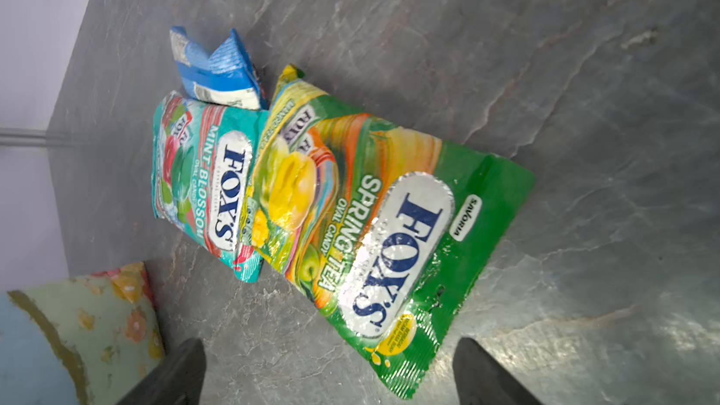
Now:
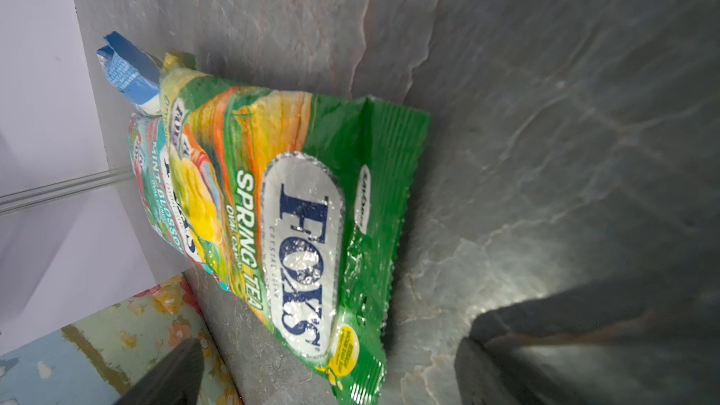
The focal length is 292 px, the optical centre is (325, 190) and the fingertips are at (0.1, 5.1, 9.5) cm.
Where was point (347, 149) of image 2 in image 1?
[468, 181]
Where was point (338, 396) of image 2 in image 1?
[382, 373]
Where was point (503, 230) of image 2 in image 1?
[557, 252]
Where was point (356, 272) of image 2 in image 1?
[436, 269]
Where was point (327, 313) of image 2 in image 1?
[400, 299]
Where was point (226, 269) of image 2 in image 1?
[292, 253]
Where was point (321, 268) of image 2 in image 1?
[415, 261]
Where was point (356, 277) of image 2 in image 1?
[436, 273]
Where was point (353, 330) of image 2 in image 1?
[414, 316]
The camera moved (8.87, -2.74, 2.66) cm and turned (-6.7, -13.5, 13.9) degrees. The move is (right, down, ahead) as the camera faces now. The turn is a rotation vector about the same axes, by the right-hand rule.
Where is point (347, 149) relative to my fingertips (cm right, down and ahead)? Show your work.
Match in image 1: (468, 181)
Lens distortion: small
With the camera's turn undone = (468, 181) rotated by (6.7, 13.5, -13.9) degrees = (557, 92)
Disparity in x = 557 - 347 = 210 px
Pixels from centre = 557 - 325 = 232 px
Depth = (focal length * move right - pixels from centre * move ahead) / disparity = (292 * 8.87 - 232 * 2.66) / 210 = (2590.04 - 617.12) / 210 = 1972.92 / 210 = 9.4 cm
Right of the camera = (x - centre x) * depth / focal length = (347 - 325) * 9.4 / 292 = 0.7 cm
Down from the camera = (y - centre y) * depth / focal length = (149 - 190) * 9.4 / 292 = -1.3 cm
From the fingertips = (right, down, depth) - fingertips = (0.7, -1.3, 9.4) - (0.1, 5.1, 9.5) = (0.6, -6.4, -0.1) cm
Between the fingers? no
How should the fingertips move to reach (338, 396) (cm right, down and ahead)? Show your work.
Match in image 1: (382, 373)
Lens distortion: small
With the camera's turn undone = (382, 373) rotated by (6.7, 13.5, -13.9) degrees = (493, 316)
Disparity in x = 493 - 338 = 155 px
Pixels from centre = 493 - 325 = 168 px
Depth = (focal length * move right - pixels from centre * move ahead) / disparity = (292 * 8.87 - 168 * 2.66) / 155 = (2590.04 - 446.88) / 155 = 2143.16 / 155 = 13.8 cm
Right of the camera: about 0.6 cm
Down from the camera: about 9.1 cm
From the fingertips = (right, down, depth) - fingertips = (0.6, 9.1, 13.8) - (0.1, 5.1, 9.5) = (0.5, 4.0, 4.3) cm
Between the fingers? no
